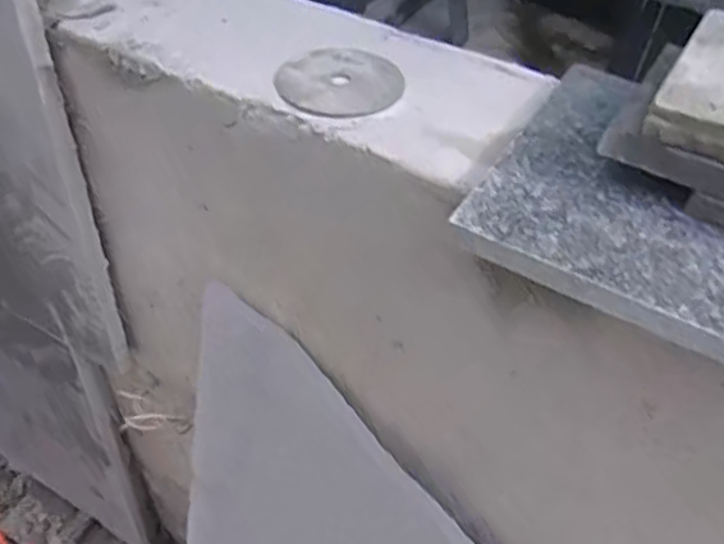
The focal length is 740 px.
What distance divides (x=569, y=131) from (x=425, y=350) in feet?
0.669

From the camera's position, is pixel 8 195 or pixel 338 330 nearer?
pixel 338 330

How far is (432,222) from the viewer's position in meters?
0.494

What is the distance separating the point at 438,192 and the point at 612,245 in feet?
0.386

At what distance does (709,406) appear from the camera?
47.0 centimetres

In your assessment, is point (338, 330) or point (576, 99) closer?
point (576, 99)

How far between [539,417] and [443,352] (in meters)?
0.087

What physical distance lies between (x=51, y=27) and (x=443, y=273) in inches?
14.55

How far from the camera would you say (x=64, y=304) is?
2.789 feet

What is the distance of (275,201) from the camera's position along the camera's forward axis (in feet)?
1.907

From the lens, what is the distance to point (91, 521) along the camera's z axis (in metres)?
1.356

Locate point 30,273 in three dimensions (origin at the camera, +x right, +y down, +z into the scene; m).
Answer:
(-0.387, 0.002, 0.849)

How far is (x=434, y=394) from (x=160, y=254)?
0.311m

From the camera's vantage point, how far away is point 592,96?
1.635 ft

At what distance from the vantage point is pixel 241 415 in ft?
2.515

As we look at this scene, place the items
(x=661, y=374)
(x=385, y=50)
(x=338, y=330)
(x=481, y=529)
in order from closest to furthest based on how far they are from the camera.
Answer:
(x=661, y=374) → (x=385, y=50) → (x=338, y=330) → (x=481, y=529)

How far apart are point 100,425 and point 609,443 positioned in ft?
2.498

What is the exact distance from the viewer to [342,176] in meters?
0.515

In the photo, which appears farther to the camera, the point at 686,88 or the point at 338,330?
the point at 338,330

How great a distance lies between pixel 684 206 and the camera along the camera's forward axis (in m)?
0.430

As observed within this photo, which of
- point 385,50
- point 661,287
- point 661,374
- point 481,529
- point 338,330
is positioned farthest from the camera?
point 481,529

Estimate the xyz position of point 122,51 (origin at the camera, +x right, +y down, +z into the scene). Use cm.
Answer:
(-18.2, -16.7, 55.5)

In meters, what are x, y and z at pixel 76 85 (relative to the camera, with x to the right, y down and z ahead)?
(-0.243, -0.159, 0.620)
